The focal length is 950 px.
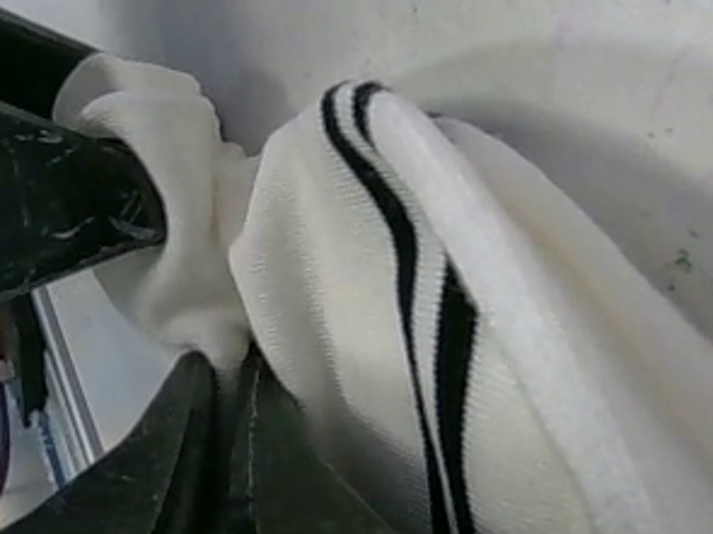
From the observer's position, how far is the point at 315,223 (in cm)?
11.5

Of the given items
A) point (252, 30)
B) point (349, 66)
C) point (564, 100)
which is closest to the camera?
point (564, 100)

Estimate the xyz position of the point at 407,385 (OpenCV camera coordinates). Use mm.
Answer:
(5, 13, 105)

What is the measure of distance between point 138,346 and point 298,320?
13.0 cm

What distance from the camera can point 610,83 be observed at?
7.2 centimetres

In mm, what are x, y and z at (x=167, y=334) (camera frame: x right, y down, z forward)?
(-28, 10, 141)

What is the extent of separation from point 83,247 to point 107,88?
28 mm

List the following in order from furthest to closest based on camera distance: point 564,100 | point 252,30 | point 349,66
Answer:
1. point 252,30
2. point 349,66
3. point 564,100

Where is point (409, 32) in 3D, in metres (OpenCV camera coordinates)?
(0.005, -0.023, 0.094)

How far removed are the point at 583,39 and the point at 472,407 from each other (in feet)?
0.12

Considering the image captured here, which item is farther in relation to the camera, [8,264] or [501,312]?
[8,264]

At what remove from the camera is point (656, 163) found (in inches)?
2.74

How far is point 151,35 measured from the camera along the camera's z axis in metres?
0.17

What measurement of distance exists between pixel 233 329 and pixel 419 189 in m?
0.06

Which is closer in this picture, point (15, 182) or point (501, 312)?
point (501, 312)

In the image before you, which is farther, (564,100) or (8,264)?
(8,264)

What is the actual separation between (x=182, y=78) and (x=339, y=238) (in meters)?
0.05

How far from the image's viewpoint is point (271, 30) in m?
0.12

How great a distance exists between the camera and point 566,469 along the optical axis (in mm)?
80

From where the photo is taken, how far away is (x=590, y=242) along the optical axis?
77 millimetres

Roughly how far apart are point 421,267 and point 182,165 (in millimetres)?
49

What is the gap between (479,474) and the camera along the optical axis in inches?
3.59

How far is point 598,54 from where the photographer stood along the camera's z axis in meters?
0.07
